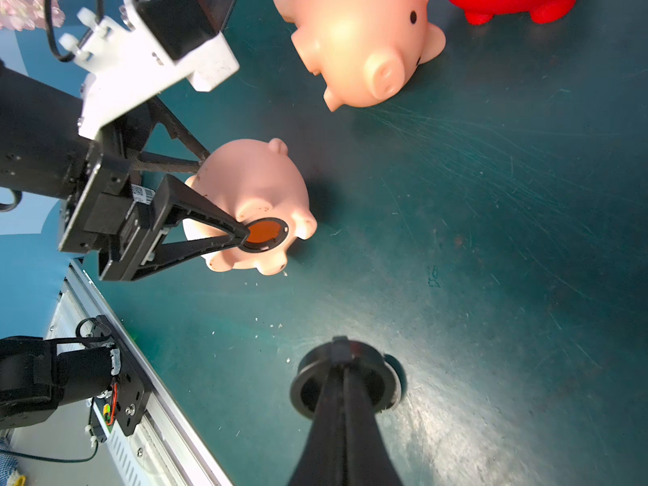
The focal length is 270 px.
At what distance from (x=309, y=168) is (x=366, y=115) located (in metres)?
0.078

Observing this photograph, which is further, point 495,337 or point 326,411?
point 495,337

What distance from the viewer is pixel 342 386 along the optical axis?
87mm

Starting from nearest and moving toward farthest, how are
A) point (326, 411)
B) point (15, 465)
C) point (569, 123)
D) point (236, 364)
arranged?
1. point (326, 411)
2. point (569, 123)
3. point (236, 364)
4. point (15, 465)

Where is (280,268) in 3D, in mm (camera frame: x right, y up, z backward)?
(-41, -22, -266)

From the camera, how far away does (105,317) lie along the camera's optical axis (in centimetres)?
48.9

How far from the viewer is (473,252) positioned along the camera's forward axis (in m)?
0.199

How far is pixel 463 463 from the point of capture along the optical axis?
0.188 metres

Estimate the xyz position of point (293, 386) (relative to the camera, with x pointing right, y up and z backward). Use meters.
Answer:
(-0.010, -0.044, -0.094)

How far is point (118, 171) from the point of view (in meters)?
0.147

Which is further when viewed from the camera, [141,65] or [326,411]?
[141,65]

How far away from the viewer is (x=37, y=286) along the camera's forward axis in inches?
23.51

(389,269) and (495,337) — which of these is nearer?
(495,337)

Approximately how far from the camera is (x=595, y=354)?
6.23 inches

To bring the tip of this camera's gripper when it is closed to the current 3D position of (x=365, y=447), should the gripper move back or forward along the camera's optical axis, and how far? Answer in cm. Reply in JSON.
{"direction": "back", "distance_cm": 3.3}

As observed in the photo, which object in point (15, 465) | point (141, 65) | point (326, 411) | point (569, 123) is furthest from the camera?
point (15, 465)

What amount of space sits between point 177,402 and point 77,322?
13.66 inches

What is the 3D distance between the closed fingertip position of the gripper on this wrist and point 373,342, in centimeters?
14.3

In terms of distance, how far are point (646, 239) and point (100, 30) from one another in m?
0.325

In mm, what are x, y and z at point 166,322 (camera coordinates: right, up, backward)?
(-218, -102, -396)

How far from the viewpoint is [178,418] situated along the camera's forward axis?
1.158 ft

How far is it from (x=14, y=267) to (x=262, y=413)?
24.40 inches

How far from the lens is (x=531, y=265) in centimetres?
18.0

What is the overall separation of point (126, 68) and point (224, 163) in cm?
8.0

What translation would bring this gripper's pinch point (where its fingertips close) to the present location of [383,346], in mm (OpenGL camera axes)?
(45, -34, -130)

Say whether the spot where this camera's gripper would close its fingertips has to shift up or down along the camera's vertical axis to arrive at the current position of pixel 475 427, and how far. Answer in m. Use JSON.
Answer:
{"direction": "down", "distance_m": 0.071}

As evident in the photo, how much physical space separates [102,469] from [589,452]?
0.571 metres
